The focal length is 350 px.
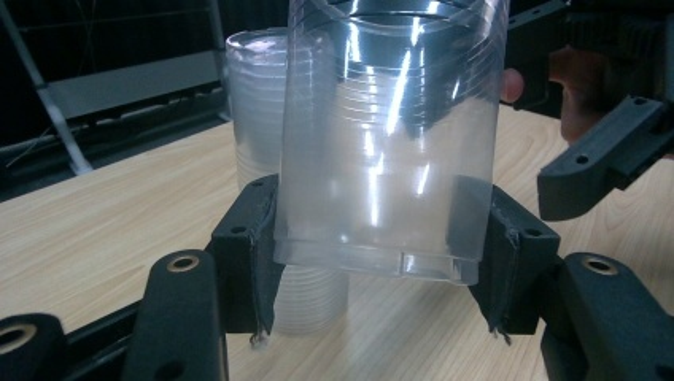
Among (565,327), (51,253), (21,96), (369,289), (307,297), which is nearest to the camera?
(565,327)

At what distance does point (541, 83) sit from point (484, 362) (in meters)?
0.171

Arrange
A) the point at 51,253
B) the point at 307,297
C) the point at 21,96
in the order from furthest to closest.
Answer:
the point at 21,96
the point at 51,253
the point at 307,297

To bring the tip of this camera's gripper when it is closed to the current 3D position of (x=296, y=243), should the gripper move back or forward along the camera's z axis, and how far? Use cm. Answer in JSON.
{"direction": "back", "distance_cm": 3.2}

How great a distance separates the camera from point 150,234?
0.320m

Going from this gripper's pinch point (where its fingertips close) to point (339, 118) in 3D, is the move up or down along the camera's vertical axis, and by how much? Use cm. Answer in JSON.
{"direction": "up", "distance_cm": 2.3}

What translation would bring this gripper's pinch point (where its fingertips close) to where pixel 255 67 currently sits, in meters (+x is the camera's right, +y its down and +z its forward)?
(-0.045, -0.061, 0.034)

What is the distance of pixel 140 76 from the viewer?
1.497 meters

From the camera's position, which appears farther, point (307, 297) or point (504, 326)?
point (307, 297)

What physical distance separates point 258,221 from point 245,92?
0.096 metres

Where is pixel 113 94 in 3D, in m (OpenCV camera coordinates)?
(-0.950, -0.411, 1.456)

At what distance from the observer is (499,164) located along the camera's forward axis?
42.5 centimetres

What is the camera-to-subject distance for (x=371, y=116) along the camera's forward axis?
74mm

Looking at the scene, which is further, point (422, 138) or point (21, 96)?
point (21, 96)

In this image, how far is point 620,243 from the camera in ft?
1.011

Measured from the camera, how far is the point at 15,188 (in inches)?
55.14

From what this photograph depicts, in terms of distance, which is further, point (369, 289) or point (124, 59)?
point (124, 59)

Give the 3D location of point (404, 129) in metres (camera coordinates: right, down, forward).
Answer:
(0.014, -0.013, 0.074)

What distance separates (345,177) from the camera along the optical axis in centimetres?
7.6

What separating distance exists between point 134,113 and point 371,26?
2.290m

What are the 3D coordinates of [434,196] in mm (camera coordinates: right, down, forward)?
(21, 1, 75)

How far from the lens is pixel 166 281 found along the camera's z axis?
0.064 metres

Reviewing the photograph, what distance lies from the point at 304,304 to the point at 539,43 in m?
0.187

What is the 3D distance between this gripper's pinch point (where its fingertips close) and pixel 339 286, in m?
0.127

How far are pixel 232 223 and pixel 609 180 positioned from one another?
10.7cm

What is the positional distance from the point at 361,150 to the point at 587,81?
0.154 m

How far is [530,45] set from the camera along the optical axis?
0.509 feet
